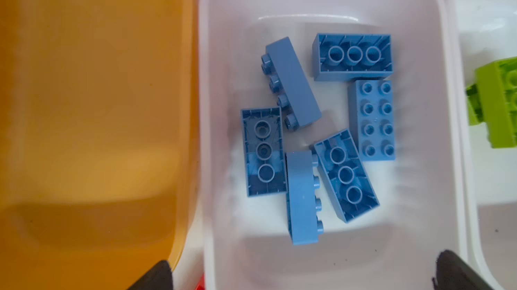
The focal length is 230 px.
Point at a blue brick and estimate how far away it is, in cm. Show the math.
Location: (369, 93)
Endpoints: (369, 80), (373, 160)
Span in pixels = √((373 - 369)² + (160 - 80)²) = 80 px
Real span ≈ 6.1 cm
Distance = focal length × real span / span in pixels = 230 × 6.1 / 80 = 17.5 cm
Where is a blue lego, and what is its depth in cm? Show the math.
Location: (281, 66)
Endpoints: (271, 43), (306, 125)
Span in pixels = √((306 - 271)² + (125 - 43)²) = 89 px
Real span ≈ 6.4 cm
Distance = focal length × real span / span in pixels = 230 × 6.4 / 89 = 16.5 cm
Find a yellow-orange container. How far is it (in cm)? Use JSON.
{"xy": [73, 85], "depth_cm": 19.0}
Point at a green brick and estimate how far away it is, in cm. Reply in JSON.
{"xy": [513, 112], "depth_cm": 18.3}
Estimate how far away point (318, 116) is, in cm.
17.6
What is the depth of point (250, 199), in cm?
19.6
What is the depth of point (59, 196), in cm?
18.3
